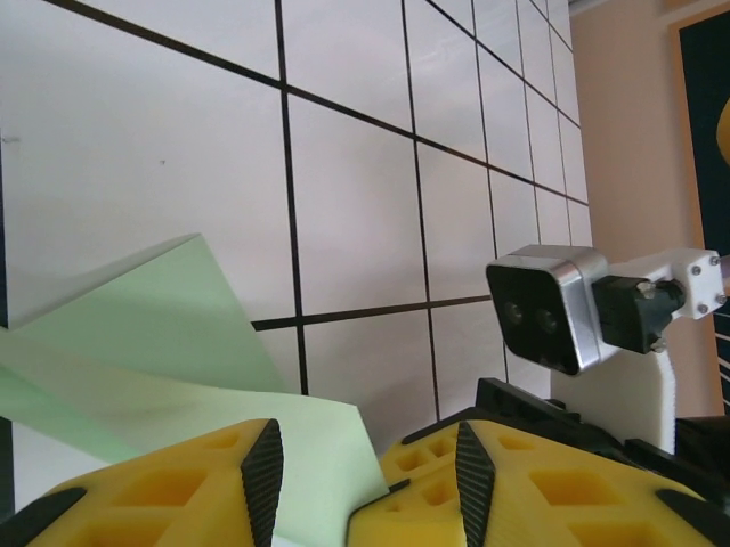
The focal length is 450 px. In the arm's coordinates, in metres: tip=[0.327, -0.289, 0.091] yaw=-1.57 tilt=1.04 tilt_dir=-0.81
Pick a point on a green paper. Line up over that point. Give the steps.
Green paper: at (168, 319)
Going straight down, the gripper lands at: (178, 411)
Error right in the image ≈ -0.004 m
Error up in the image ≈ 0.029 m
Image right, in the arm's axes = (cos(yaw), sin(yaw)) = (cos(-1.57), sin(-1.57)) = (0.001, -1.000)
Image up, in the arm's axes = (-sin(yaw), cos(yaw)) = (1.000, 0.001)
Move = error right * image right + error up * image up = -0.004 * (0.001, -1.000) + 0.029 * (1.000, 0.001) = (0.029, 0.004) m
Goal = tip + move = (0.327, -0.289) + (0.029, 0.004) = (0.356, -0.285) m
Length of the move = sqrt(0.029^2 + 0.004^2) = 0.029 m
Already lined up (within 0.02 m)? 0.029 >= 0.02, so no
